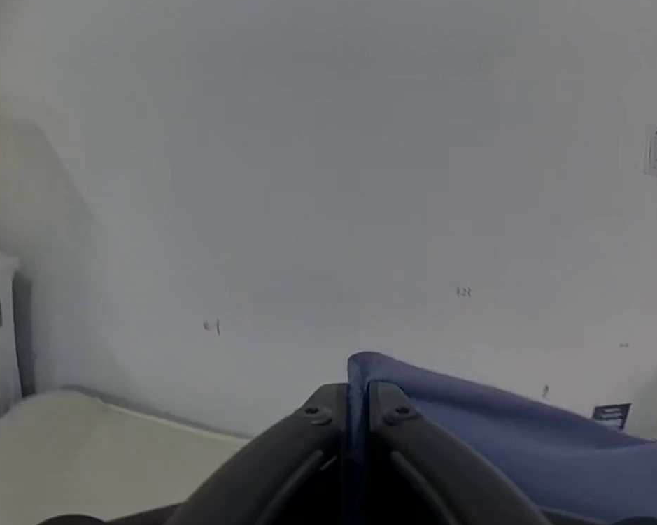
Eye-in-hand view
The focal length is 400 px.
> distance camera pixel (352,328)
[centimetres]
It's roughly 103.2 cm from the lens.
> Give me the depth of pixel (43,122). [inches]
About 38.1 in from the camera.
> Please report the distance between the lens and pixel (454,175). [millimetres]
The depth is 962 mm.
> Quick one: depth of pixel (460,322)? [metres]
That's 1.025 m.
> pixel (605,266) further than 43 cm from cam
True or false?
true
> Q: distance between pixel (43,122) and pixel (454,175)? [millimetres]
approx 1218 mm
